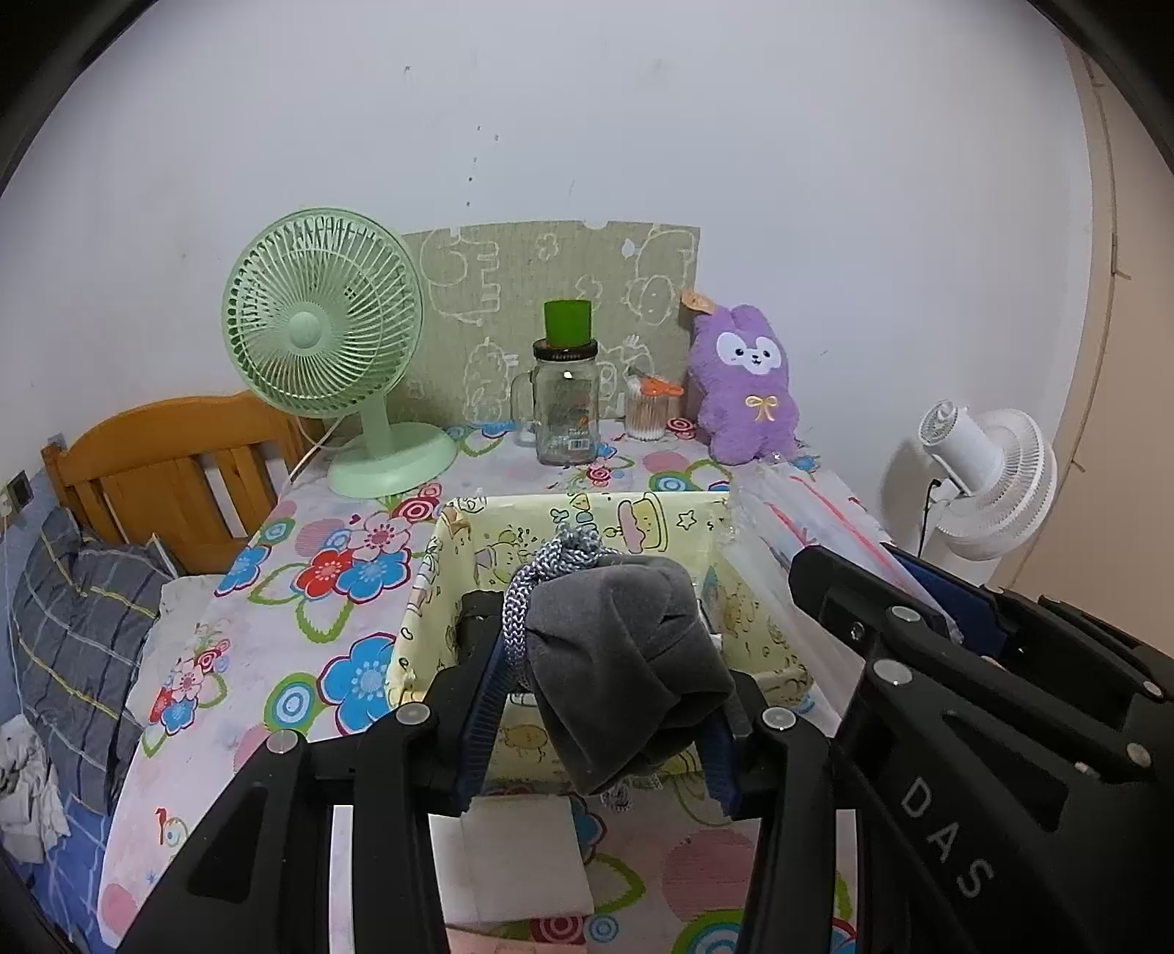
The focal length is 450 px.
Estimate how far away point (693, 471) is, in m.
0.520
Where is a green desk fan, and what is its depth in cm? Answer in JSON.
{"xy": [323, 306], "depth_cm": 31.4}
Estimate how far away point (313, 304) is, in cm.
30.9
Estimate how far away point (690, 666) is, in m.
0.077
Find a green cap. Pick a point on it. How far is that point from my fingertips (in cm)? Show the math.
Where the fingertips would meet: pixel (591, 631), depth ≈ 13.1 cm
Green cap: pixel (569, 319), depth ≈ 44.5 cm
Ahead = object depth − fingertip depth = 44.5 − 13.1 = 31.4 cm
Right of the fingertips ≈ -2.4 cm
Down from the fingertips ≈ -23.9 cm
Distance = √(ahead² + right² + down²) = √(31.4² + (-2.4)² + (-23.9)²) = 39.5 cm
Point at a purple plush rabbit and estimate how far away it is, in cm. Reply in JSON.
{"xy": [748, 415], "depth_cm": 51.0}
